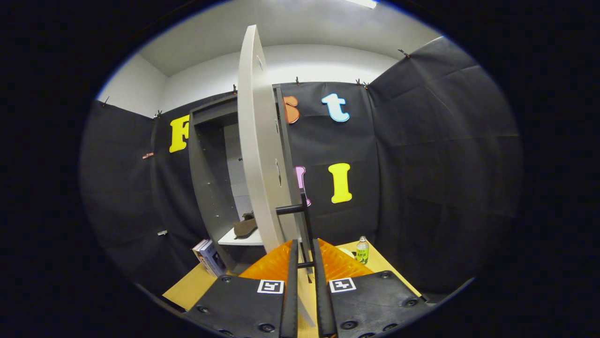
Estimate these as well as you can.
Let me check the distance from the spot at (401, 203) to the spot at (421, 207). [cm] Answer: About 17.4 centimetres apart.
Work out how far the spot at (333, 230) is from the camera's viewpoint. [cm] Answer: Looks like 102.1 centimetres.
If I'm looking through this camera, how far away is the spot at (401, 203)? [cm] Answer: Roughly 85.4 centimetres from the viewpoint.
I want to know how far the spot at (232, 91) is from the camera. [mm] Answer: That's 841 millimetres.
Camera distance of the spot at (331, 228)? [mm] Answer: Around 1018 millimetres.
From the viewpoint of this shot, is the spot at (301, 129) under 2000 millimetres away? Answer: Yep.
